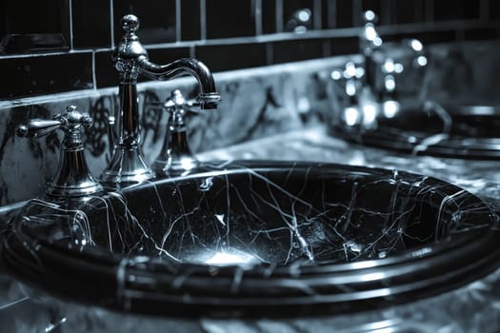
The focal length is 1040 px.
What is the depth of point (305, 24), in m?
1.74
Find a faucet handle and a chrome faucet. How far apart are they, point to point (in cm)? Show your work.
Faucet handle: pixel (70, 153), depth ≈ 118.0 cm
Chrome faucet: pixel (128, 107), depth ≈ 125.1 cm
Gap in the image plane ≈ 7.9 cm
Depth gap = 125.1 − 118.0 = 7.1 cm
Straight-line distance = √(gap in the image plane² + depth gap²) = √(7.9² + 7.1²) = 10.6 cm
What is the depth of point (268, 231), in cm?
127.7
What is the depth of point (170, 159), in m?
1.33
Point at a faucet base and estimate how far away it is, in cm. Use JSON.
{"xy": [127, 167], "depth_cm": 125.5}
